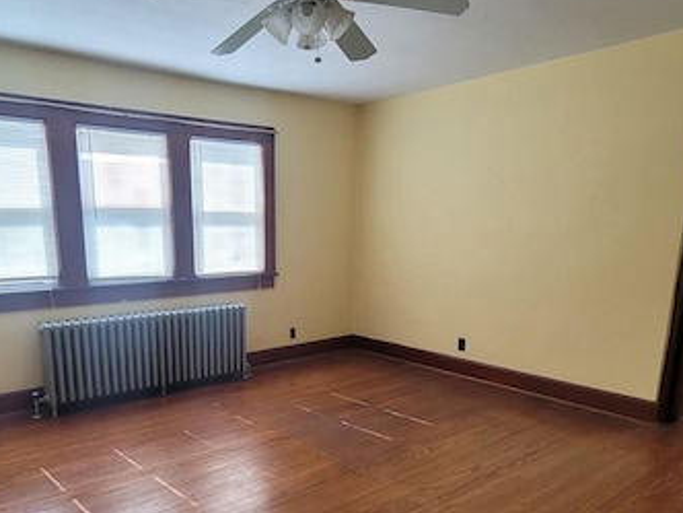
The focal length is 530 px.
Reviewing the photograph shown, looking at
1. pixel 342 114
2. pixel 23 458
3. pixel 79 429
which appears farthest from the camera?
pixel 342 114

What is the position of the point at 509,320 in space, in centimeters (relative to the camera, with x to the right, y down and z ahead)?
(137, 58, 464)

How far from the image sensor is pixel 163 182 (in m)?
4.33

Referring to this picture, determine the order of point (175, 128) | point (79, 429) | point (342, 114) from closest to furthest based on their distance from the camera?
1. point (79, 429)
2. point (175, 128)
3. point (342, 114)

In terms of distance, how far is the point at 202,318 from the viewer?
438cm

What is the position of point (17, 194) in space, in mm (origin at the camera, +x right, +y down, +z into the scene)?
(-2275, -421, 3535)

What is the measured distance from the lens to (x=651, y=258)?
12.9 feet

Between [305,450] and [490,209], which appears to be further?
[490,209]

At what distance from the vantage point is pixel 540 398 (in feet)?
14.3

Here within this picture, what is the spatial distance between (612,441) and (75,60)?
446 centimetres

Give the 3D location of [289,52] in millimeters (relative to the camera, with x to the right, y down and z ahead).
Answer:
(-399, -1337, 3861)

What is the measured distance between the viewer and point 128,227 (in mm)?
4114

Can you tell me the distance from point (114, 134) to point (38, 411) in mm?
2160

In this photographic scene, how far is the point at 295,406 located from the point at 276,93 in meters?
2.87

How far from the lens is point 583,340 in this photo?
4.22 metres

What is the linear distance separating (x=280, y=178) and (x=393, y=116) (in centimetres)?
125

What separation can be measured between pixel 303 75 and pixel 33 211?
233cm

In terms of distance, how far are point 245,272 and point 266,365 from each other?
37.1 inches

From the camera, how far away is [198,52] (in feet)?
12.6

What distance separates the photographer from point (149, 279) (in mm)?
4244

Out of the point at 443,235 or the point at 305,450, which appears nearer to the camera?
the point at 305,450

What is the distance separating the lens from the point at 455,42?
386 centimetres

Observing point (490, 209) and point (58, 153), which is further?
point (490, 209)
